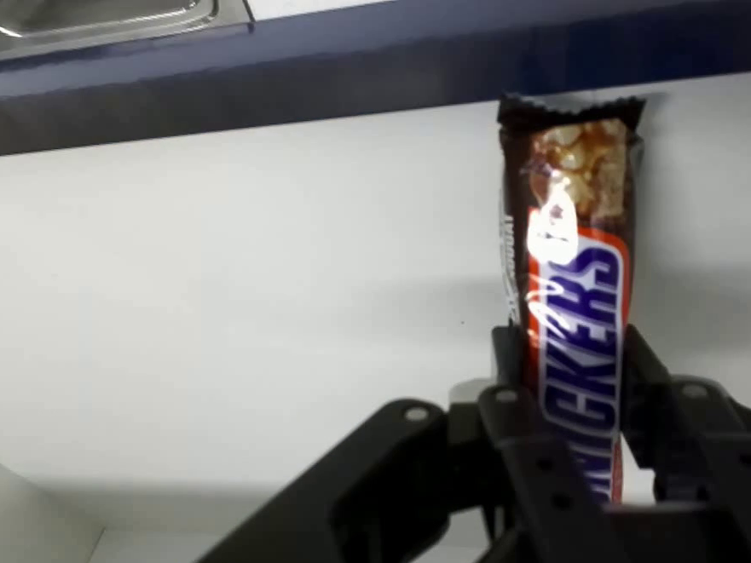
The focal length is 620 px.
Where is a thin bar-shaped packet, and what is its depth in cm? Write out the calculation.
Position in the image: (569, 150)
Edge pixels: (507, 294), (629, 299)
Size in pixels = sqrt((629 - 507)^2 + (299 - 294)^2) = 122 px
Actual size ≈ 2.8 cm
Distance = focal length * actual size / size in pixels = 620 * 2.8 / 122 = 14.2 cm
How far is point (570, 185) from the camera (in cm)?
13.5
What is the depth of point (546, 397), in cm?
14.9
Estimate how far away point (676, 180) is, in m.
0.172
